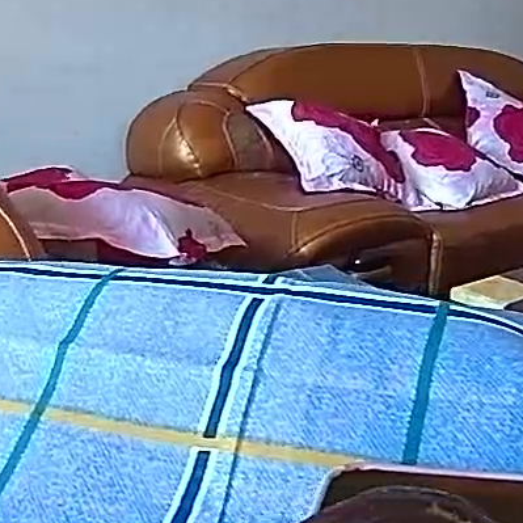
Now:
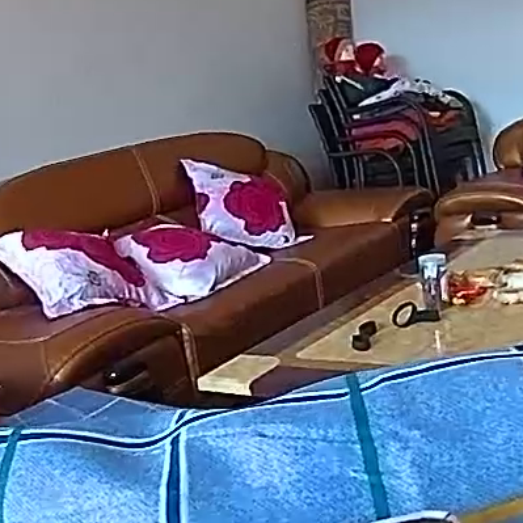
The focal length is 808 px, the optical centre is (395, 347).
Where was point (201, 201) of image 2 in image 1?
[471, 115]
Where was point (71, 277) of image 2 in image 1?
[335, 156]
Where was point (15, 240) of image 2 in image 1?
[283, 108]
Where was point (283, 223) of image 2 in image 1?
out of view
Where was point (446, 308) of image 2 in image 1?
out of view
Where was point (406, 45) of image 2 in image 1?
out of view
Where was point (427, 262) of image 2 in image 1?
out of view
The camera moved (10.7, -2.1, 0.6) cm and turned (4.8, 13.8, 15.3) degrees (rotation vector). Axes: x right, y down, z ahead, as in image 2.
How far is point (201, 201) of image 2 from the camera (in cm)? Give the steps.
Match in image 1: (471, 115)
Lens distortion: too large to triangulate
Depth by eye ≈ 293.1 cm
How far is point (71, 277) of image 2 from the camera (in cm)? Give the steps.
Match in image 1: (335, 156)
Lens distortion: too large to triangulate
Depth by eye ≈ 209.1 cm
